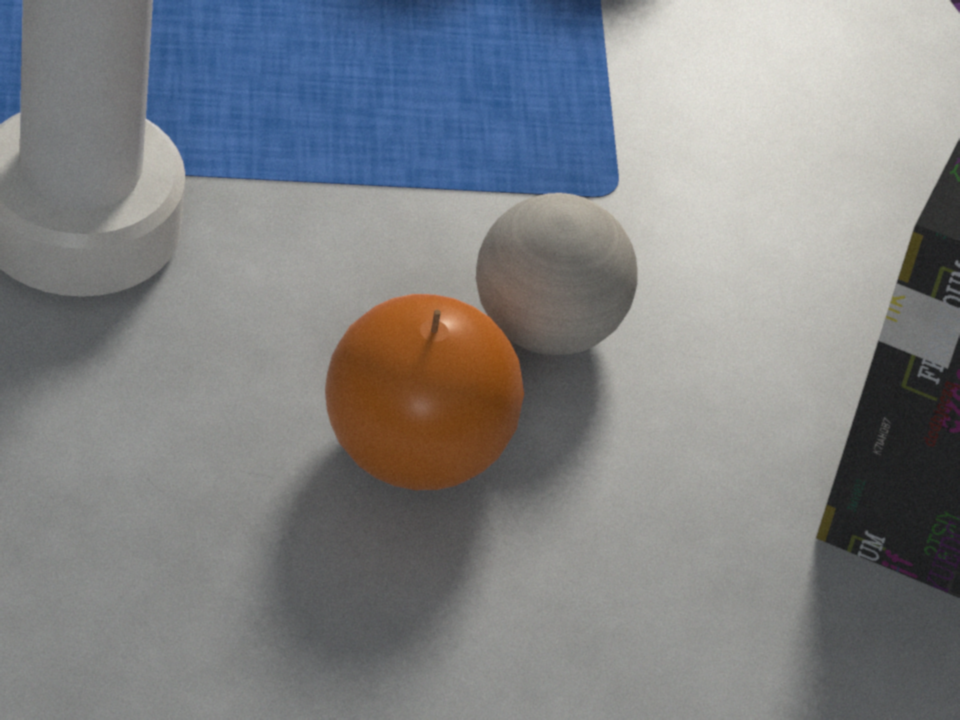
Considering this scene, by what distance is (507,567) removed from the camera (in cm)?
120.1

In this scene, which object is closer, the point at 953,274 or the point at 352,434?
the point at 953,274

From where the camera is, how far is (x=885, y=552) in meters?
1.217

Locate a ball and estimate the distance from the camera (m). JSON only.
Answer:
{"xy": [556, 274], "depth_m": 1.229}

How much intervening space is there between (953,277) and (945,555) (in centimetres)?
13.9

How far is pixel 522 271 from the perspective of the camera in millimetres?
1232

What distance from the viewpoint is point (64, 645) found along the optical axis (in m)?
1.153

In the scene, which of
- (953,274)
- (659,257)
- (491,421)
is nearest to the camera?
(953,274)

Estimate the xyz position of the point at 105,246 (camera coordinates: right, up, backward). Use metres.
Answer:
(-0.144, 0.044, -1.241)

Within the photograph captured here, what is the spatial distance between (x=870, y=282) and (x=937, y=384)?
181 millimetres

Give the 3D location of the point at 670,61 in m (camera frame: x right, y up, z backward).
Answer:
(0.082, 0.129, -1.398)

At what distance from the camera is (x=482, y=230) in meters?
1.316

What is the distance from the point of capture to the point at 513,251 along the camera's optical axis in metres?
1.235

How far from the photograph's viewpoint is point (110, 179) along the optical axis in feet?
4.070

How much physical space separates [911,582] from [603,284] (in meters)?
0.162

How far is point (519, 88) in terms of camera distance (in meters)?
1.374

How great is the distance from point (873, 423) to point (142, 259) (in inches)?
11.57

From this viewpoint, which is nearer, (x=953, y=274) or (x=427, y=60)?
(x=953, y=274)
